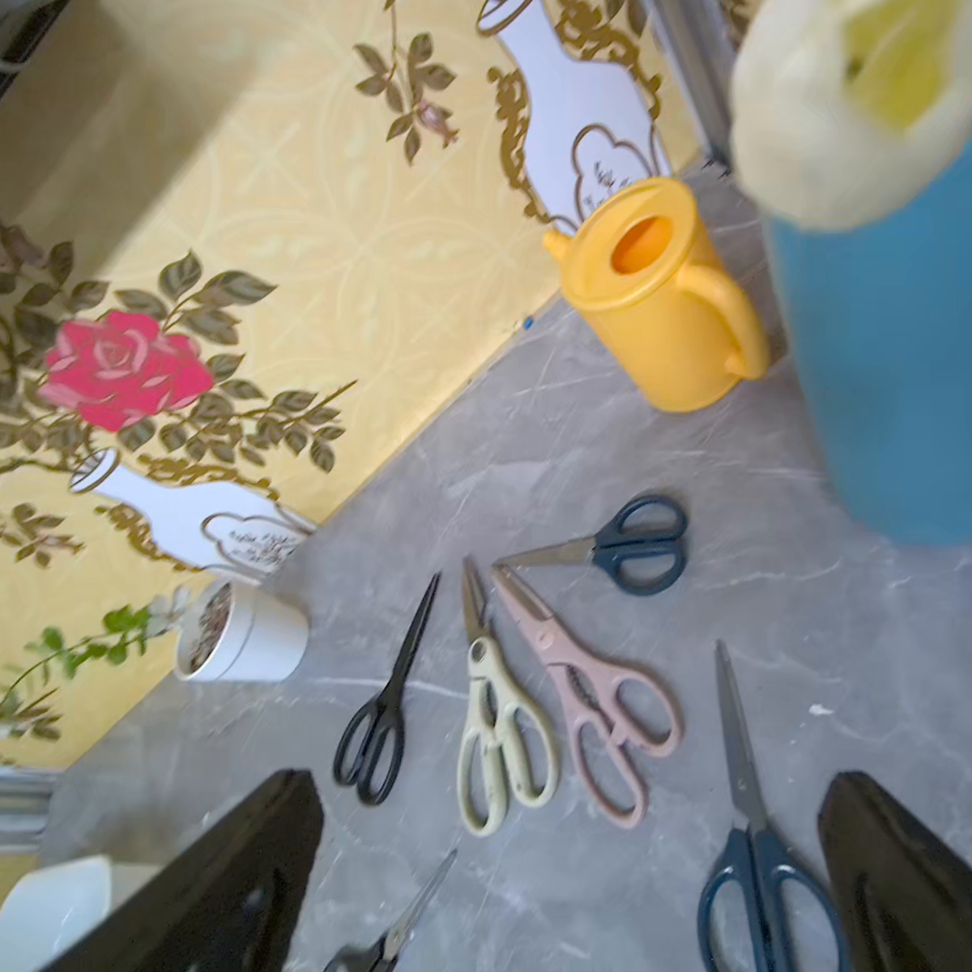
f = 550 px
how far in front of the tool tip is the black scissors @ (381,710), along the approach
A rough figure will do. 0.26m.
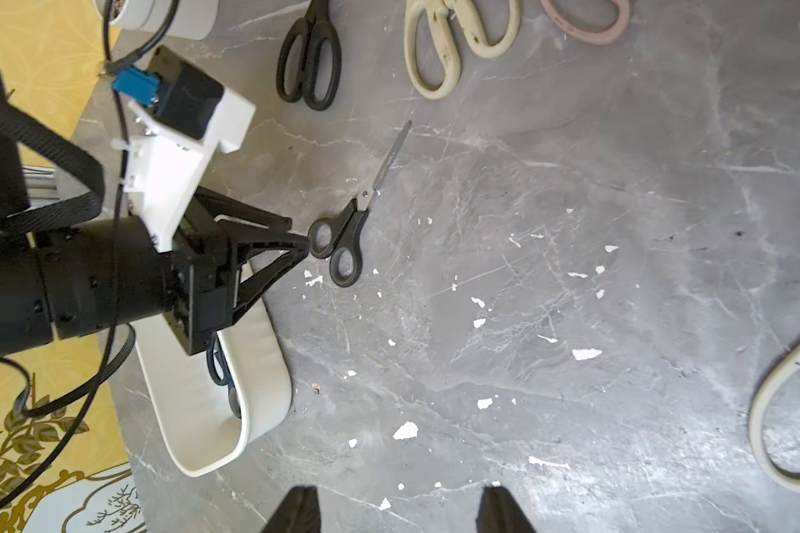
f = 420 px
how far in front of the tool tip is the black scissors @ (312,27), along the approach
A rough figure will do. 0.34m.
